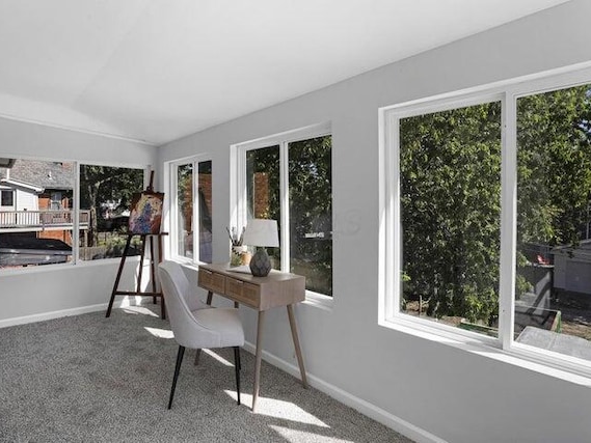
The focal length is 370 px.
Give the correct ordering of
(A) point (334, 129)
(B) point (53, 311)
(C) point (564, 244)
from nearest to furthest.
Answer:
(C) point (564, 244)
(A) point (334, 129)
(B) point (53, 311)

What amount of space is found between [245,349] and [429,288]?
6.57ft

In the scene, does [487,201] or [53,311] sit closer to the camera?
[487,201]

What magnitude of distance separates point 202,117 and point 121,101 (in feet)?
2.68

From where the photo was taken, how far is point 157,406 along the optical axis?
2.55 m

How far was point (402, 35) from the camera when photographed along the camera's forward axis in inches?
78.0

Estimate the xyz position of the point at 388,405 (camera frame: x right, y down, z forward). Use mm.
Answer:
(598, 1176, 2345)

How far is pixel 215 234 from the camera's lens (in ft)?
13.4

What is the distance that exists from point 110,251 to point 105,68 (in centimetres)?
286

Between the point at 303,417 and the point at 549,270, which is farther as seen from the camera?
the point at 303,417

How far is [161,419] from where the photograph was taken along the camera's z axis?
2393mm

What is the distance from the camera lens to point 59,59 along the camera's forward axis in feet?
9.45

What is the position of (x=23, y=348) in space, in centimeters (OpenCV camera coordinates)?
(-265, 123, 356)

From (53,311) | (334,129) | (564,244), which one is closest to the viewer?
(564,244)

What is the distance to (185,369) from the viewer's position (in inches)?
123

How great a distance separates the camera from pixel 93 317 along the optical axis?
455cm

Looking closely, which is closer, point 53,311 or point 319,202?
point 319,202

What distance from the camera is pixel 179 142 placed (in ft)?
15.8

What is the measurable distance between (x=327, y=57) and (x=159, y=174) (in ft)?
12.3

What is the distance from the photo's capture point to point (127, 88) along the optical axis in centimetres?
336

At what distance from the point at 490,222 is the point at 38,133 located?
4924mm

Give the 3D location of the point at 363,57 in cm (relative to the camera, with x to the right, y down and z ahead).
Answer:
(42, -101, 225)

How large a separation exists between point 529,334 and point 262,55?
2.28m
